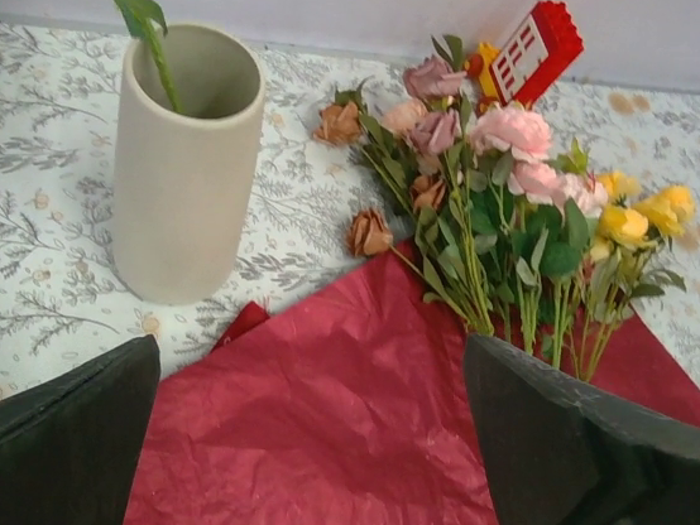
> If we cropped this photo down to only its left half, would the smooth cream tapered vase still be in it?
yes
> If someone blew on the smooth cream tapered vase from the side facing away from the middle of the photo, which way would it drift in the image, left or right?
right
